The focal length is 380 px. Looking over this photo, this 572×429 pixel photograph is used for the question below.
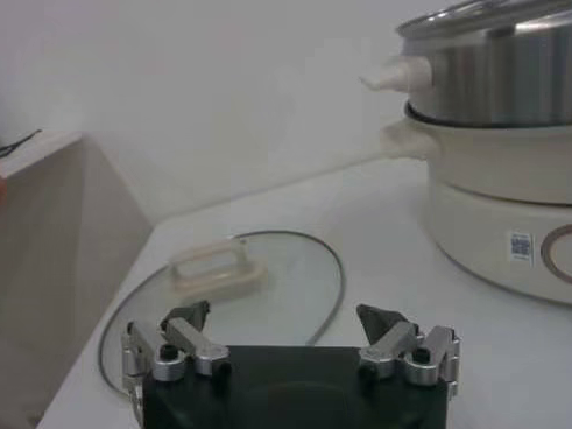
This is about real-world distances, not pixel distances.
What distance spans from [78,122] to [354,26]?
484mm

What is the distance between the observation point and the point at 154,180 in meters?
0.691

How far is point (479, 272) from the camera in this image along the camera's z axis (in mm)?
336

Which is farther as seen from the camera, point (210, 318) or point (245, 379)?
point (210, 318)

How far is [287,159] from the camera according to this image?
683 mm

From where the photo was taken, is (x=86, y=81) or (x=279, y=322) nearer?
(x=279, y=322)

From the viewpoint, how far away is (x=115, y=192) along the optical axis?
698mm

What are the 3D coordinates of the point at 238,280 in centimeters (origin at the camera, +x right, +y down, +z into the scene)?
(-5.2, 7.0, 40.8)

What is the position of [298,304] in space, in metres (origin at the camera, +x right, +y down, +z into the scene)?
(0.012, 0.091, 0.387)

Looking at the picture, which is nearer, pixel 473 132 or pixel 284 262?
pixel 473 132

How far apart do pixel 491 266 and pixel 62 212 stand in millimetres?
709

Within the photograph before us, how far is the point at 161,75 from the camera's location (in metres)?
0.615

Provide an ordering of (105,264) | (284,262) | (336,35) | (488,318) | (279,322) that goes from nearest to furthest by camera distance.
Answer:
(488,318), (279,322), (284,262), (336,35), (105,264)

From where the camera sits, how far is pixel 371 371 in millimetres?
149

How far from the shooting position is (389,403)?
13.2 centimetres

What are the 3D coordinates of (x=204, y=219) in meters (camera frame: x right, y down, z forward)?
(-0.143, 0.009, 0.662)

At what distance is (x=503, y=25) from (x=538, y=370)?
0.730 ft

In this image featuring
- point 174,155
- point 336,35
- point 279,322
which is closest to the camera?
point 279,322

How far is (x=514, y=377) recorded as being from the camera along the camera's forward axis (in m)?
0.263

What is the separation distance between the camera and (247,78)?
2.043ft

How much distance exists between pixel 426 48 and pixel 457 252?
7.04 inches

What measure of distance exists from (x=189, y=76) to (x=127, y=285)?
0.342 metres

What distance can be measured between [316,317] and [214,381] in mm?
234
